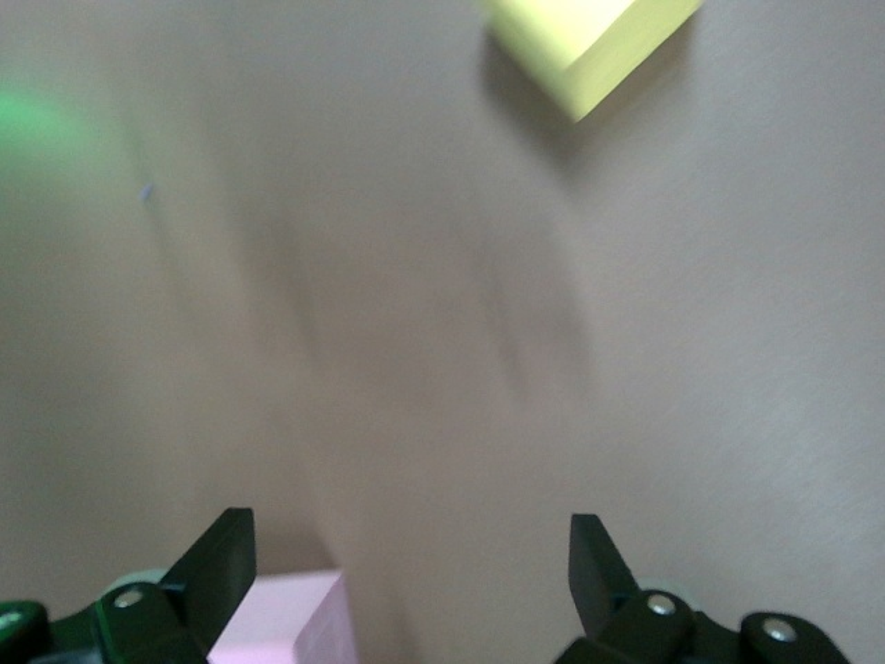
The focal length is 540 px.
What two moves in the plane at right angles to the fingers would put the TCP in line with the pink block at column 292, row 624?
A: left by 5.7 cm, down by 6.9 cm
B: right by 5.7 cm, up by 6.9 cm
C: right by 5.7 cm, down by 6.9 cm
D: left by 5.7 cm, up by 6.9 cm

A: left by 5.7 cm, down by 6.9 cm

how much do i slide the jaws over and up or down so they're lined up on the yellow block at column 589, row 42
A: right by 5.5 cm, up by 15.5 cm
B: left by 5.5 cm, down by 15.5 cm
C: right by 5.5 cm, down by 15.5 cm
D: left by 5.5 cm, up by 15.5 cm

A: right by 5.5 cm, up by 15.5 cm

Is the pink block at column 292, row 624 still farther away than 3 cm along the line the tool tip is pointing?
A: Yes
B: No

A: Yes

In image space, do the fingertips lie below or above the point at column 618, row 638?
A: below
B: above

B: above

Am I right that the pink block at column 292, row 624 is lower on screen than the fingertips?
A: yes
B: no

A: yes

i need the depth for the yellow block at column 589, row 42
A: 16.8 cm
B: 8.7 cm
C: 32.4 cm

A: 16.8 cm

